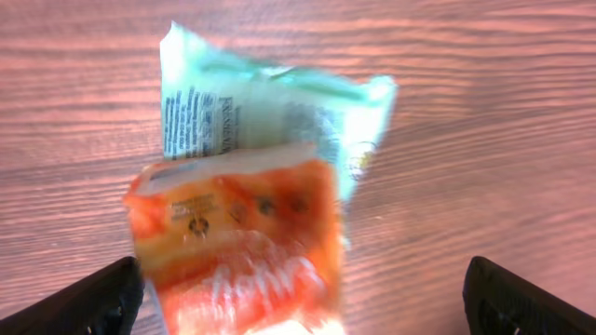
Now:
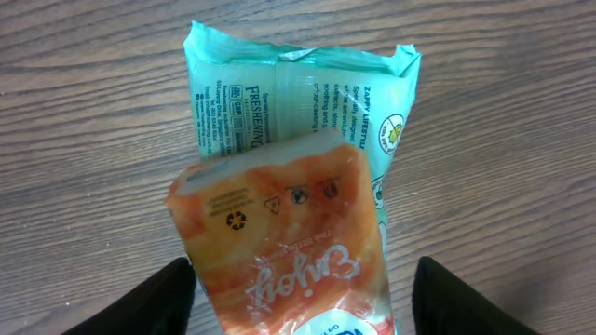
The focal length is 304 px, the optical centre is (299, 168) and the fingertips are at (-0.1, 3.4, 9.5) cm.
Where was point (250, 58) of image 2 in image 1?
[227, 68]
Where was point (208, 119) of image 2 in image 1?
[176, 125]
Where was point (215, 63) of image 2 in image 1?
[190, 69]
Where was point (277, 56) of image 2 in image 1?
[256, 70]
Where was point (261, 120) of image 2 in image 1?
[231, 132]
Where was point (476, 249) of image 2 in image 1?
[432, 277]
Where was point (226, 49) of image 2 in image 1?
[204, 57]
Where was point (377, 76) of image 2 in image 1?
[352, 102]
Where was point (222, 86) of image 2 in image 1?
[195, 92]
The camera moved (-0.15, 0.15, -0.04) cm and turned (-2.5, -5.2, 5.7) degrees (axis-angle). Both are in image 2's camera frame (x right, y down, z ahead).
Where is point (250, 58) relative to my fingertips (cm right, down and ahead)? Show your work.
Match in image 1: (227, 68)
Lens distortion: small
Without the rotation = (227, 68) rotated by (2.5, 5.2, -5.7) degrees = (245, 61)
Shift in x = 245 − 250 = -5 px, too small to triangulate
Depth ≈ 9.5 cm
Right of the camera = (x − centre x) × depth ÷ focal length = (250 − 299) × 9.5 ÷ 304 = -1.5 cm
Down from the camera = (y − centre y) × depth ÷ focal length = (58 − 168) × 9.5 ÷ 304 = -3.4 cm
From the fingertips = (right, down, depth) − fingertips = (-1.5, -3.4, 9.5) − (-0.1, 3.4, 9.5) = (-1.4, -6.8, 0.0) cm
Would the fingertips close on that exact spot? no
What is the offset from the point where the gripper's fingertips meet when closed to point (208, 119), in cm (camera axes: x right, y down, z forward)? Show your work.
Match in image 1: (176, 125)
Lens distortion: small
Without the rotation = (176, 125) rotated by (2.5, 5.2, -5.7) degrees = (202, 124)
Shift in x = 202 − 208 = -6 px, too small to triangulate
Depth ≈ 9.7 cm
Right of the camera = (x − centre x) × depth ÷ focal length = (208 − 299) × 9.7 ÷ 304 = -2.9 cm
Down from the camera = (y − centre y) × depth ÷ focal length = (119 − 168) × 9.7 ÷ 304 = -1.6 cm
From the fingertips = (right, down, depth) − fingertips = (-2.9, -1.6, 9.7) − (-0.1, 3.4, 9.5) = (-2.8, -5.0, 0.2) cm
Would the fingertips close on that exact spot? no
